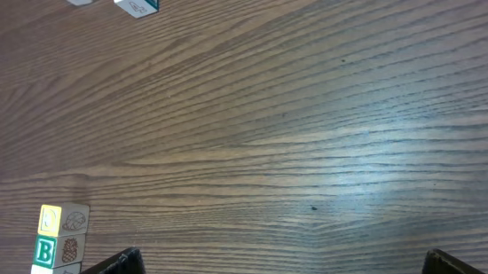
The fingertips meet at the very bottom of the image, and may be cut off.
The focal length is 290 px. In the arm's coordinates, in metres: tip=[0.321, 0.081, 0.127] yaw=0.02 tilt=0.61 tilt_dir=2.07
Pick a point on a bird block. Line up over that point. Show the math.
Bird block: at (59, 251)
Where the gripper would land: (335, 221)
Gap right in the picture ≈ -0.267 m
Gap up in the picture ≈ -0.038 m
Picture right, in the arm's axes = (cos(yaw), sin(yaw)) = (cos(0.02), sin(0.02)) = (1.000, 0.020)
Picture up, in the arm's axes = (-sin(yaw), cos(yaw)) = (-0.020, 1.000)
Move = gap right × picture right + gap up × picture up = -0.267 × (1.000, 0.020) + (-0.038) × (-0.020, 1.000) = (-0.266, -0.043) m
Goal = tip + move = (0.321, 0.081) + (-0.266, -0.043) = (0.055, 0.038) m
Distance to move = √((-0.266)² + (-0.043)²) = 0.269 m
Lined up before the move (within 0.02 m)? 0.269 ≥ 0.02, so no
